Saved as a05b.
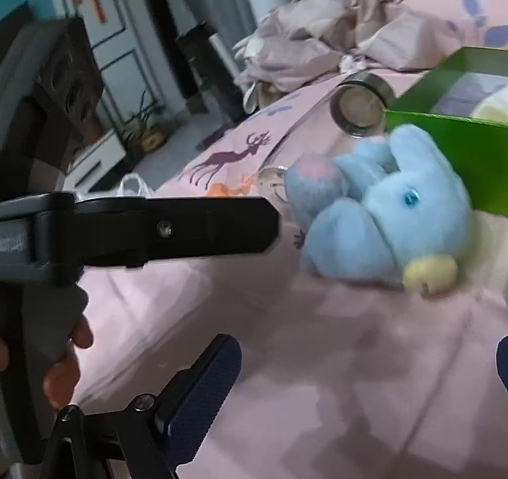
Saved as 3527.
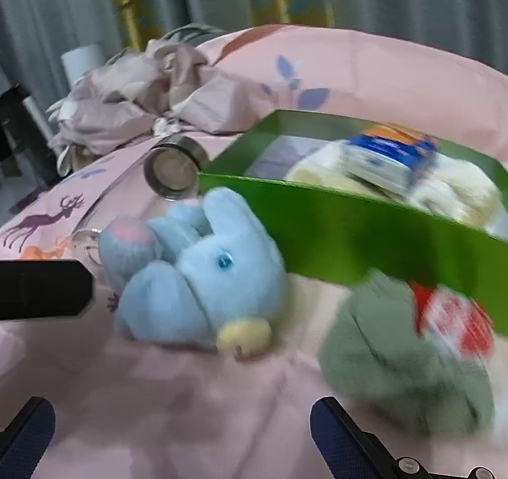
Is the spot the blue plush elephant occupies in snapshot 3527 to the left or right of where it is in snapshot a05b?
left
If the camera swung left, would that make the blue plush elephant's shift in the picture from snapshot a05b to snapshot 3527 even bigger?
no
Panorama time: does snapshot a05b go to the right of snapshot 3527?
no
